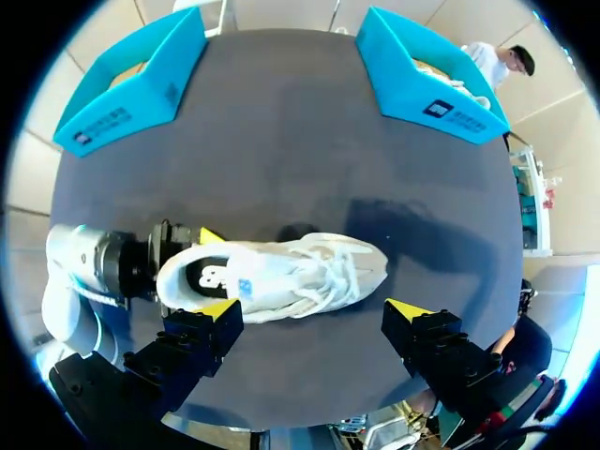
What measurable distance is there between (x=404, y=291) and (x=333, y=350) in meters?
0.162

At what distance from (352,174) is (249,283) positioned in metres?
0.231

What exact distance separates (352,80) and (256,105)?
215mm

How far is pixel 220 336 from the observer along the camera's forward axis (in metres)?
0.077

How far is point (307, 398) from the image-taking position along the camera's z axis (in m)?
0.270

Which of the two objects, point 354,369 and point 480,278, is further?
point 480,278

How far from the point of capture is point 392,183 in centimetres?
32.5

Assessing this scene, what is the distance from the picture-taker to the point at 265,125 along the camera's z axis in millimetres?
293

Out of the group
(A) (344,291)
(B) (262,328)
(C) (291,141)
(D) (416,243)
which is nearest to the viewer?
(A) (344,291)

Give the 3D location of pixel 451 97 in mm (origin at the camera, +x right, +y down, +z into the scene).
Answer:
(256, -246, 236)

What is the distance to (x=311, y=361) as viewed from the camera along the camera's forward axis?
279mm

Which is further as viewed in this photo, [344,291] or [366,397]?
[366,397]

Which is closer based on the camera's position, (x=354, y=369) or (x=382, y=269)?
(x=382, y=269)

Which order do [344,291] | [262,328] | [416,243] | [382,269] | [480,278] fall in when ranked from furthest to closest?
1. [480,278]
2. [416,243]
3. [262,328]
4. [382,269]
5. [344,291]

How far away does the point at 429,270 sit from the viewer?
329 millimetres

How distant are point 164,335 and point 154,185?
1.030ft

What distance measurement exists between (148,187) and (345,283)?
0.351m

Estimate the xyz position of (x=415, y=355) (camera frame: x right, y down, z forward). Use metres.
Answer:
(0.044, 0.054, 0.064)

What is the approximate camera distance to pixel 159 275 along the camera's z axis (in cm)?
15.2

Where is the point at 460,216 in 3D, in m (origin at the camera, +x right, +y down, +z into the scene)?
(0.331, -0.032, 0.354)

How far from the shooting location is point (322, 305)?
0.649ft

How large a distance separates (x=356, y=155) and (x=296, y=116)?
0.410 ft

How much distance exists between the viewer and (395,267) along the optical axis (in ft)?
1.033
